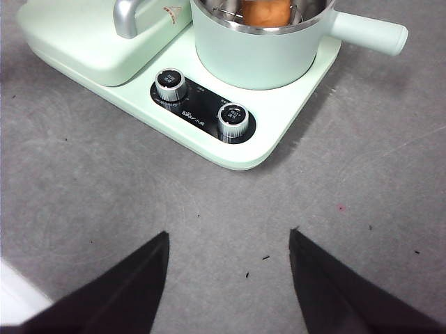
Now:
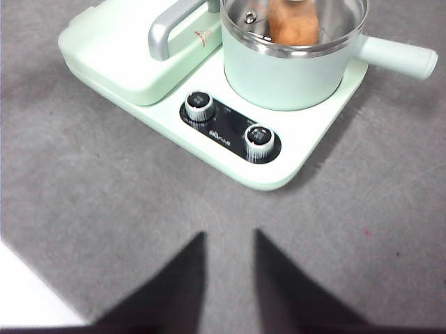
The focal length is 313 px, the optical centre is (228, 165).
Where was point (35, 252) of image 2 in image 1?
[3, 242]
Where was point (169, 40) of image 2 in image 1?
[136, 17]
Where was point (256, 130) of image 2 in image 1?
[230, 109]
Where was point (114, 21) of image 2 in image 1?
out of view
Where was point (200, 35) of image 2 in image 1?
[169, 12]
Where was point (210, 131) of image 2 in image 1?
[183, 112]
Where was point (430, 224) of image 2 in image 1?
[401, 198]
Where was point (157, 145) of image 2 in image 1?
[129, 127]
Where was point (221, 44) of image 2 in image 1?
[191, 22]
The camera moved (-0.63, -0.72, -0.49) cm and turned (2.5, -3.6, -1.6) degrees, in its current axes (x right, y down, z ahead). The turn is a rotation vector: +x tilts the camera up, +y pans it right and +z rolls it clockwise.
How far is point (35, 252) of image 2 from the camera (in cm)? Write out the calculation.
Match in image 1: (3, 242)
Lens distortion: small
Without the rotation = (3, 242) rotated by (-2.5, 3.6, 1.6) degrees = (27, 247)
Shift in x = 27 - 35 = -8 px, too small to triangulate
Estimated depth ≈ 35.4 cm
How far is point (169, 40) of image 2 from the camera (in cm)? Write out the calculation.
Match in image 1: (136, 17)
Lens distortion: small
Without the rotation = (136, 17) rotated by (-2.5, 3.6, 1.6) degrees = (162, 33)
Shift in x = 162 - 169 = -7 px, too small to triangulate
Estimated depth ≈ 37.1 cm
